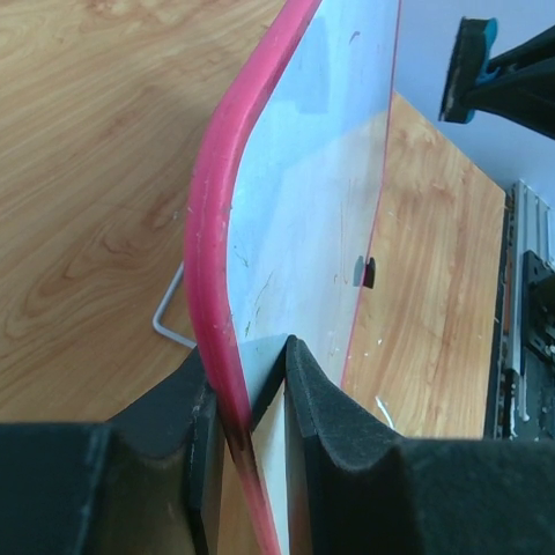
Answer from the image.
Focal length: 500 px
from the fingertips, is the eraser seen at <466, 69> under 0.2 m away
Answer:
no
